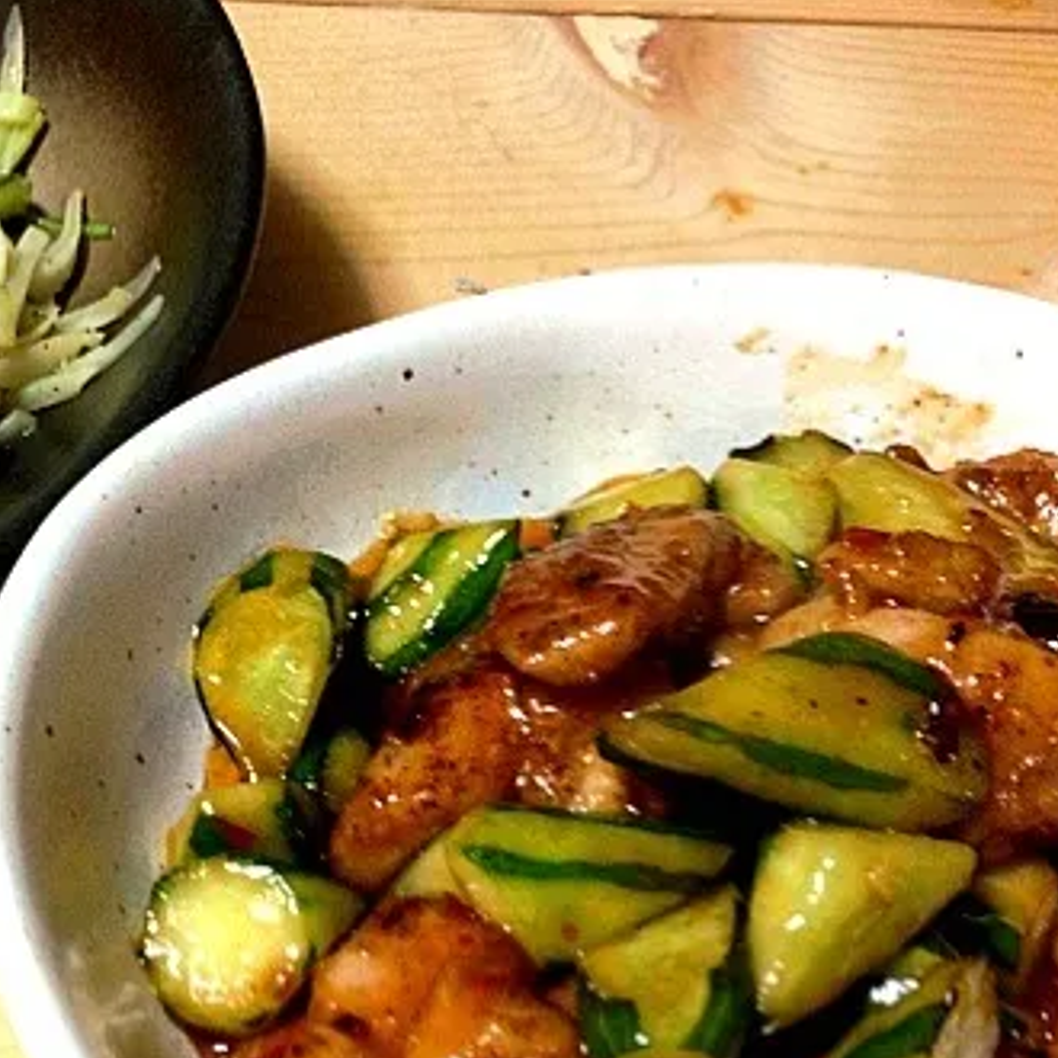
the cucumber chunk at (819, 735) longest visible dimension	2 inches
